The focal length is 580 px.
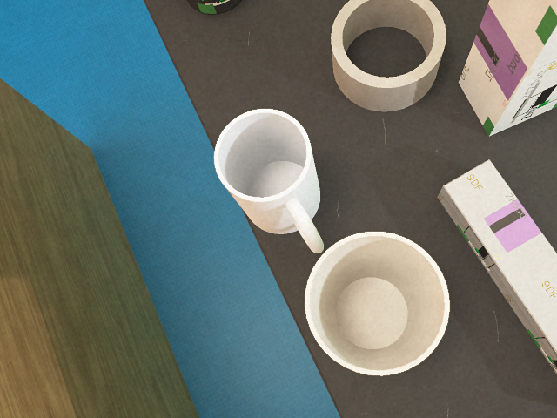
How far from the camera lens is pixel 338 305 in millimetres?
477

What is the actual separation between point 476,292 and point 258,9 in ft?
1.086

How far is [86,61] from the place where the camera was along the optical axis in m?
1.341

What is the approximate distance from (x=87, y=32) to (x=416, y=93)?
108.3 cm

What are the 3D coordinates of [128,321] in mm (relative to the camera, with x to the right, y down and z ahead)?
(-258, 194, 989)

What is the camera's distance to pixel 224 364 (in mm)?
1132

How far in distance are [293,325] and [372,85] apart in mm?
739

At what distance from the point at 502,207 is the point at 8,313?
1.717ft

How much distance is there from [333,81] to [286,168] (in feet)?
0.310

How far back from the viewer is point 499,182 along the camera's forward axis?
0.453m

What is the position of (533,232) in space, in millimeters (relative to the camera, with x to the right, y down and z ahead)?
(196, 18, 440)

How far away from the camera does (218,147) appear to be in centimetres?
40.9

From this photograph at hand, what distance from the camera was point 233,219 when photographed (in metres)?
1.202

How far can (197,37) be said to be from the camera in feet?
1.840

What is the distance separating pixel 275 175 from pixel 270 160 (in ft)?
0.046

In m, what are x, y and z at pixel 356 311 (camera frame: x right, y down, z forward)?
(0.064, 0.084, 0.474)

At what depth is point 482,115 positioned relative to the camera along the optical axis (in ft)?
1.615

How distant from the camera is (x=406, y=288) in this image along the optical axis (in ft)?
1.486
